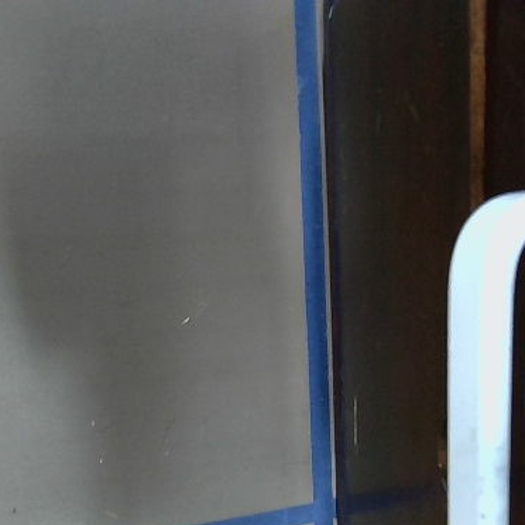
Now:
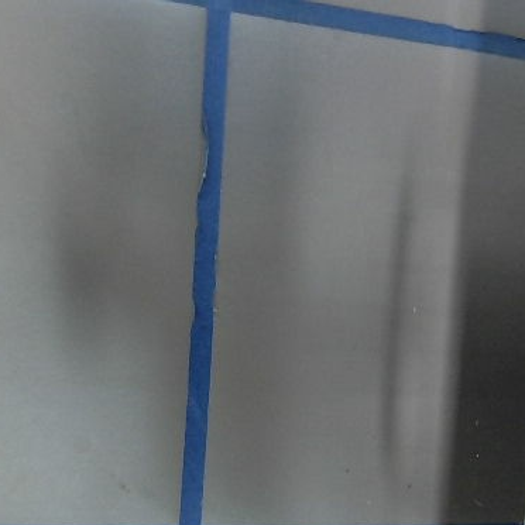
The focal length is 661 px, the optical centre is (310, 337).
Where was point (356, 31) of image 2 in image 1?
out of view
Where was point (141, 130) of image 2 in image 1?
out of view
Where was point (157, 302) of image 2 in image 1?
out of view
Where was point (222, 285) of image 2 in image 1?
out of view
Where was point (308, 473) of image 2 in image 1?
out of view
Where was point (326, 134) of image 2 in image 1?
out of view
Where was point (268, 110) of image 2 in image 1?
out of view
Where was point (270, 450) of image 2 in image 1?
out of view
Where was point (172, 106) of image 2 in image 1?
out of view
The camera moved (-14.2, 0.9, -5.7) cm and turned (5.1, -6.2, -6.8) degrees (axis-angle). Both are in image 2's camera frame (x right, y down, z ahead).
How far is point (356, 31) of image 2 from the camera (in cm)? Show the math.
Same point in image 1: out of view, so can't triangulate
Depth by eye ≈ 30.0 cm
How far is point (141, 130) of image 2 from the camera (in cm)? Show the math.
Same point in image 1: out of view, so can't triangulate
Depth by eye ≈ 28.5 cm
